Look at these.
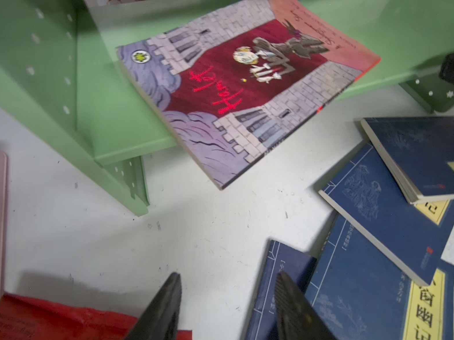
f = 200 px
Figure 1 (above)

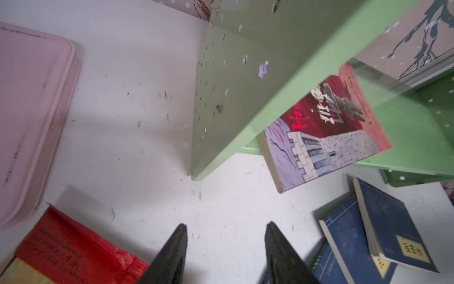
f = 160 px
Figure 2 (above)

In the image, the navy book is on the right.
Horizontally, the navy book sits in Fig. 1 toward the right.
